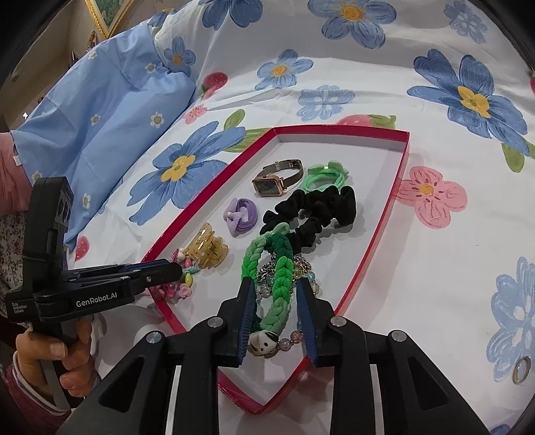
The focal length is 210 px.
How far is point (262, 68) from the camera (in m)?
0.403
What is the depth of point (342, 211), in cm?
15.8
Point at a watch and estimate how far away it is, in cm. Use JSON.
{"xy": [268, 184], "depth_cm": 23.1}
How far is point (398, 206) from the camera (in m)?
0.162
